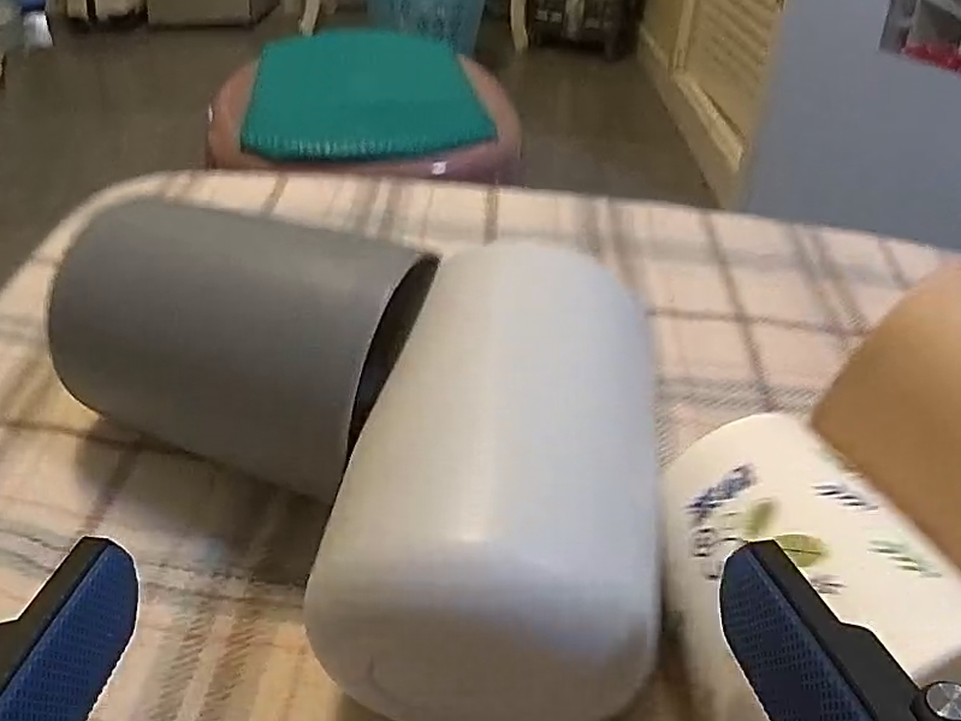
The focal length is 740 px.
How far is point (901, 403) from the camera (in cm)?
14.9
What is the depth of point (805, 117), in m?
1.19
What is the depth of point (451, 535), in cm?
11.9
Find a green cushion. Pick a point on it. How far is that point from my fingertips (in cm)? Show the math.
Where the fingertips would meet: at (427, 532), depth ≈ 13.1 cm
Green cushion: at (331, 93), depth ≈ 57.4 cm
Forward = object depth − fingertip depth = 57.4 − 13.1 = 44.3 cm
Right of the fingertips ≈ -7.9 cm
Down from the fingertips ≈ -23.4 cm
Distance = √(forward² + right² + down²) = √(44.3² + (-7.9)² + (-23.4)²) = 50.7 cm
